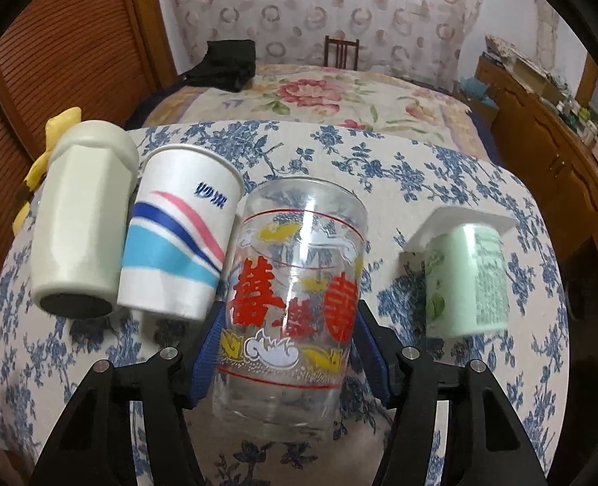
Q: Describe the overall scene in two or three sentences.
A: A gripper with black fingers and blue pads reaches over a table covered in a blue and white floral cloth. A clear glass with red characters stands between the fingers, with a pale bottle and a striped cup to the left and a light green container to the right. A bed with a flowery cover, a patterned curtain and wooden furniture are in the background.
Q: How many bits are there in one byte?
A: Eight bits
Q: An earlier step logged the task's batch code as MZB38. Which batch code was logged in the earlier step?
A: MZB38
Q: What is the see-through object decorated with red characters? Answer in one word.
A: Glass
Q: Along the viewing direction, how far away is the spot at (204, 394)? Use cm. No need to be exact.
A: In camera coordinates, the spot at (204, 394) has a depth of 7 centimeters.
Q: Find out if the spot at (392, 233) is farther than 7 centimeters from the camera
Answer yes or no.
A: yes
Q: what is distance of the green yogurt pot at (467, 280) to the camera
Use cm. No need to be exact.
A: In camera coordinates, the green yogurt pot at (467, 280) has a depth of 9 centimeters.
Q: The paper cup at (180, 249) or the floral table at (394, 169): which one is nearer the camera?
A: Depth-wise, of the paper cup at (180, 249) and the floral table at (394, 169), the nearer is the paper cup.
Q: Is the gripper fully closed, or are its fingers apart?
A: Fingers apart, partly open
